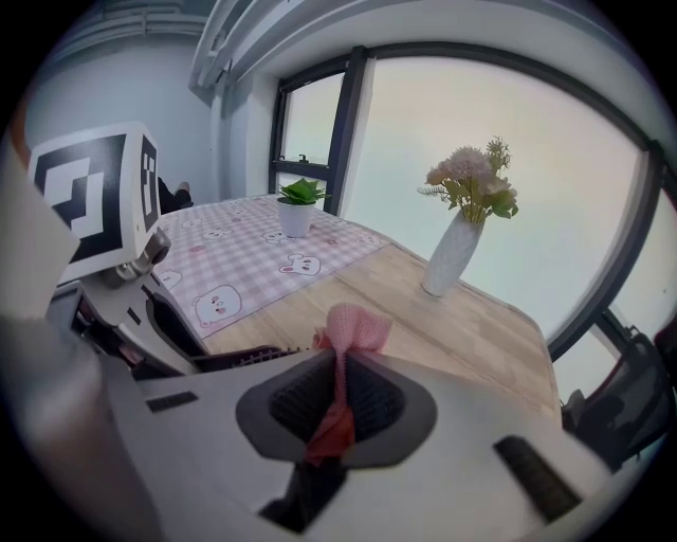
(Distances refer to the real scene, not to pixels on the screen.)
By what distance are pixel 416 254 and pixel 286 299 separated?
0.425 meters

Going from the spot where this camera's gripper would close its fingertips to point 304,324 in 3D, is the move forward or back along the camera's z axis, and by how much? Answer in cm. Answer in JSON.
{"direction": "forward", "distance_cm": 11.7}

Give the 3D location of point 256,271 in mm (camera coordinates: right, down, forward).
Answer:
(-168, 0, 297)

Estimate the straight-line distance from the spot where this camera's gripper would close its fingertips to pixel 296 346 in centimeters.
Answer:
11.1

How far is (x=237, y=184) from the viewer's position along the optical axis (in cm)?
152.9

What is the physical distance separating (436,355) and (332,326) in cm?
20.4

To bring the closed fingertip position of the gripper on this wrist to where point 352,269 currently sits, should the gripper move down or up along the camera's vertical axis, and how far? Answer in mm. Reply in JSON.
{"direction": "up", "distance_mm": 58}

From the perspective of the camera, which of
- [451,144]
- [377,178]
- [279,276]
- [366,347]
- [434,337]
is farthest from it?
[377,178]

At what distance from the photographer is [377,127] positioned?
76.7cm

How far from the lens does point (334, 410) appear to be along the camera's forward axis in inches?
3.85

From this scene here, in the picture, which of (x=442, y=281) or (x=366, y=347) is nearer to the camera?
(x=366, y=347)

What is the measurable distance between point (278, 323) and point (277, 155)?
1821mm

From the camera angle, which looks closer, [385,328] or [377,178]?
[385,328]

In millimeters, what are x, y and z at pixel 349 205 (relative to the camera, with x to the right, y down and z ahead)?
(66, -488, 1137)

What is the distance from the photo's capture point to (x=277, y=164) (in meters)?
1.392

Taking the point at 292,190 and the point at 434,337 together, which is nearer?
the point at 434,337

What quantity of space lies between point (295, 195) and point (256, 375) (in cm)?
39.9

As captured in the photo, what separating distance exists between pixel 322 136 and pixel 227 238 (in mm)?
1154

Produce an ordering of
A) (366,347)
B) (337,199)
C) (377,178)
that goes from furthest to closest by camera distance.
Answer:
(337,199) > (377,178) > (366,347)

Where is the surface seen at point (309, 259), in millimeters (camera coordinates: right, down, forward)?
(-72, -27, 362)

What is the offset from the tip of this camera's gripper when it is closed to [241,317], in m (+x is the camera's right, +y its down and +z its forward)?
(-0.140, 0.015, 0.104)

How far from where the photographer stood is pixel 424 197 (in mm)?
766

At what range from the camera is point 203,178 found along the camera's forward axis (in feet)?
4.862

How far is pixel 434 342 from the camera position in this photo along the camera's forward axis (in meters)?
0.228

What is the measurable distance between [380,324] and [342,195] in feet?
3.747

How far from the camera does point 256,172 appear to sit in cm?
139.0

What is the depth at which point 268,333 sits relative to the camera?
7.86 inches
